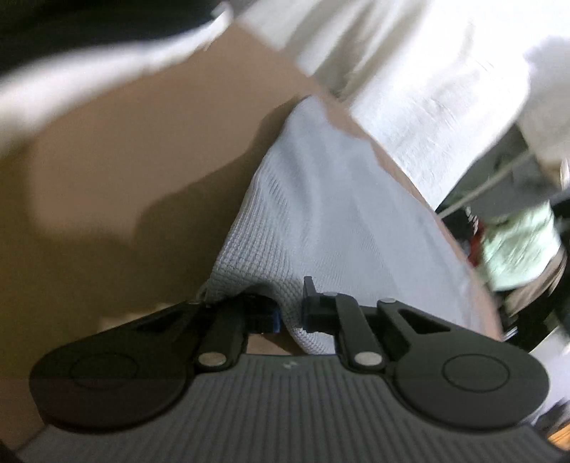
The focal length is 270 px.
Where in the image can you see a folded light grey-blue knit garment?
(320,213)

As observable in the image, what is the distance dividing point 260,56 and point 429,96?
0.516 m

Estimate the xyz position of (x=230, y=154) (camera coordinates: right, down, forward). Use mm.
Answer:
(-48, -57, 211)

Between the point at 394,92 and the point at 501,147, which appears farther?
the point at 501,147

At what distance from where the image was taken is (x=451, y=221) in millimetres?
982

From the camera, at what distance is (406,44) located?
0.530m

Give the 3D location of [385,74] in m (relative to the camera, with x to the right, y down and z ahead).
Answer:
(0.252, -0.390, 0.580)

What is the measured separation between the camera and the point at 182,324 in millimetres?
76

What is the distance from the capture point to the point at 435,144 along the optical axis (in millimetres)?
692

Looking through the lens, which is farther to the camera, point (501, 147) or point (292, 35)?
point (501, 147)

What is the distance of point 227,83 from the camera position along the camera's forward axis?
26.7 cm

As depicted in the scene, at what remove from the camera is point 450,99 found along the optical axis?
61.5cm

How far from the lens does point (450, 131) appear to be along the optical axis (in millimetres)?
666

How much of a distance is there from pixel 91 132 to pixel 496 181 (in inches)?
46.24

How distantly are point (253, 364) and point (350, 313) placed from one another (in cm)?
4.0

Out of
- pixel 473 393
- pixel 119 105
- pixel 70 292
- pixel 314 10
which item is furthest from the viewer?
pixel 314 10

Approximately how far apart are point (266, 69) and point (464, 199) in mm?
962

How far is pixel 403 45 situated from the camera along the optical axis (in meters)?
0.534
